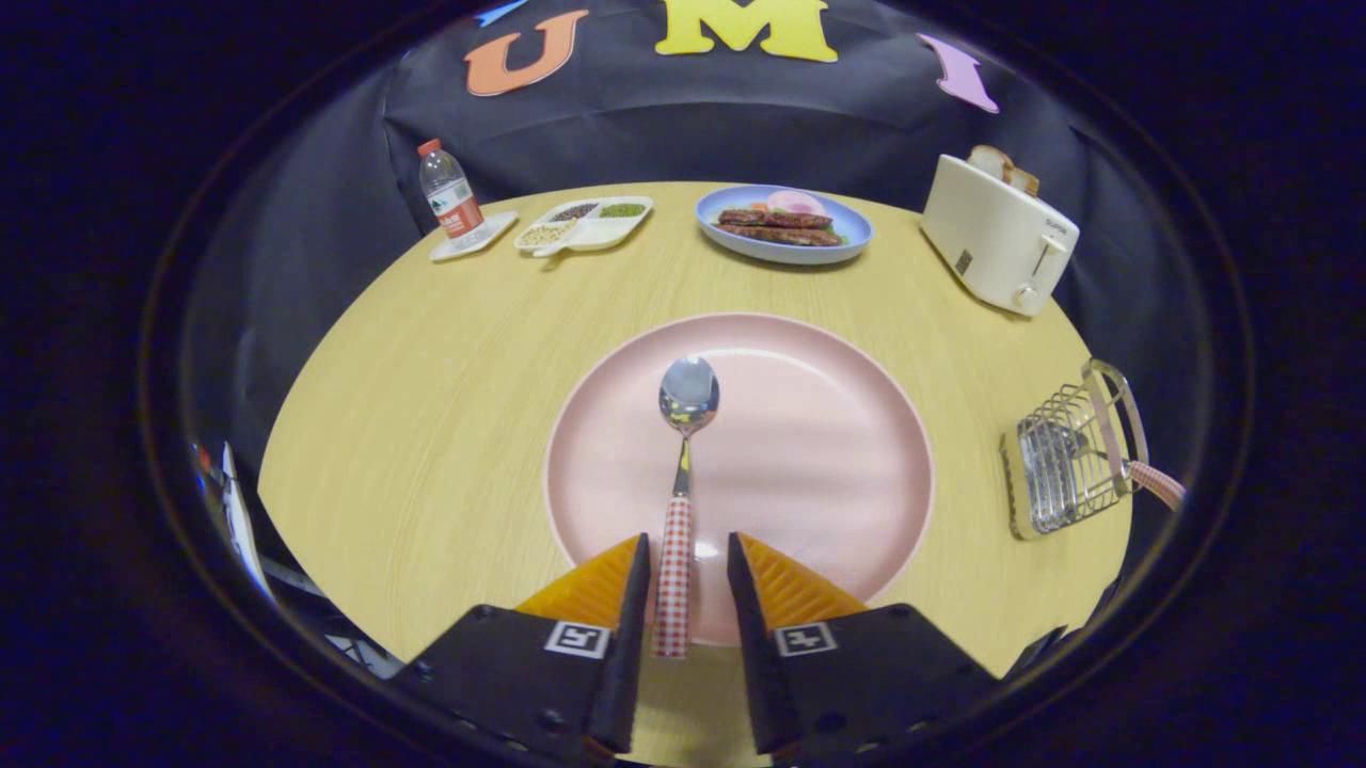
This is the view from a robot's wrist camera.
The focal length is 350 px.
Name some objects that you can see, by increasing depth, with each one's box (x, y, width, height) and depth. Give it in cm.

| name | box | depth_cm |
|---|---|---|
| pink plate | [544, 314, 390, 331] | 17.9 |
| spoon with checkered handle | [653, 355, 66, 303] | 19.5 |
| white divided tray | [514, 196, 139, 61] | 34.0 |
| blue oval plate | [696, 185, 177, 81] | 34.7 |

